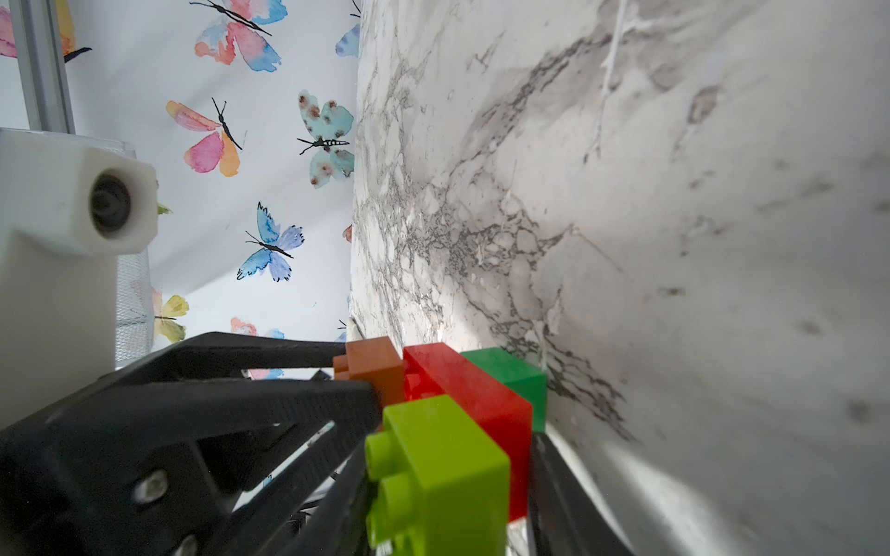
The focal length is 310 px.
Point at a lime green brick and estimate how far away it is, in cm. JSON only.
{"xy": [440, 468], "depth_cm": 6.2}
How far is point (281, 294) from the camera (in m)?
0.660
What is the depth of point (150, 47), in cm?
47.4
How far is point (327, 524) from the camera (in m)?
0.064
